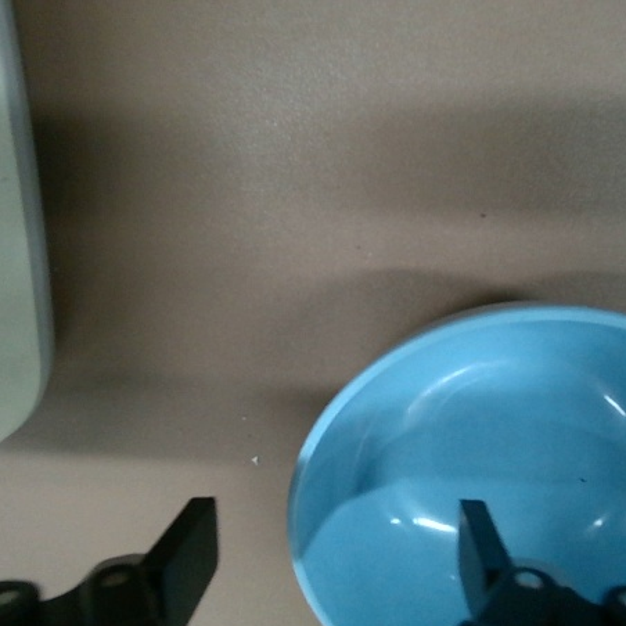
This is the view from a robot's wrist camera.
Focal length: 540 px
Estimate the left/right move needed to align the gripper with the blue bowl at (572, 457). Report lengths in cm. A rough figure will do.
It's 8 cm to the right.
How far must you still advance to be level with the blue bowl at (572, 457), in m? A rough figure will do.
0.02 m or so.
